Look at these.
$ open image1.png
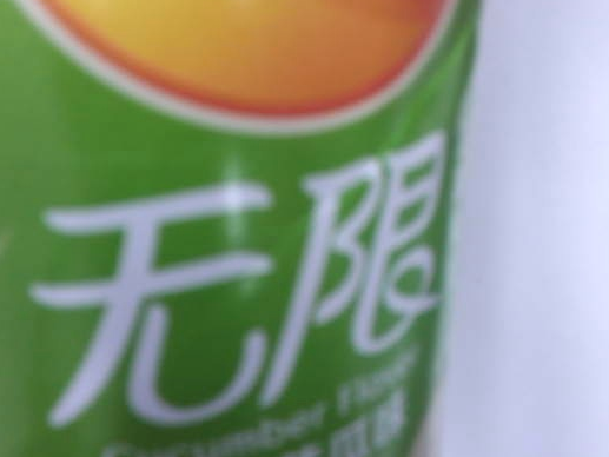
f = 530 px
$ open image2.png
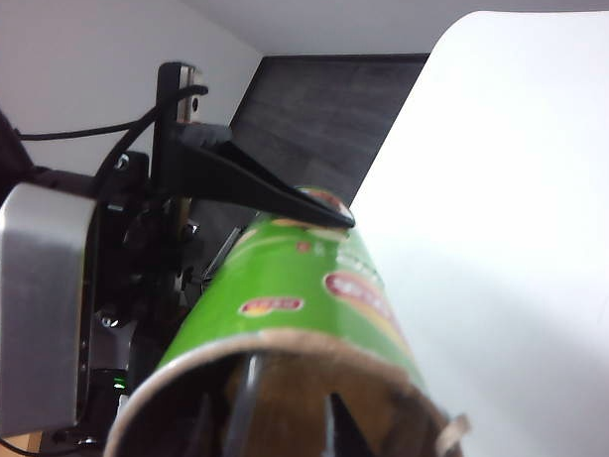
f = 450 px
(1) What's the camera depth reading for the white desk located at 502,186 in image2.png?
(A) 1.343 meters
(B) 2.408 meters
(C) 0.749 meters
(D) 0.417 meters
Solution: D
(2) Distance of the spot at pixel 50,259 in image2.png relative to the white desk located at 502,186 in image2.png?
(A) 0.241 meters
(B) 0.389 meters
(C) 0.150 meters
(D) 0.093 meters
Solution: B
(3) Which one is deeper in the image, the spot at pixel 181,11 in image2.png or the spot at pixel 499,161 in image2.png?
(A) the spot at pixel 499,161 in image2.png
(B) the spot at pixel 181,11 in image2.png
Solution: B
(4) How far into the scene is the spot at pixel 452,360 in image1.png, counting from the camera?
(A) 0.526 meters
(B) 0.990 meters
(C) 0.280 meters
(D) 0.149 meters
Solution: C
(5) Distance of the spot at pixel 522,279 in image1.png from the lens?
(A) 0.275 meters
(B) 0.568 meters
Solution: A
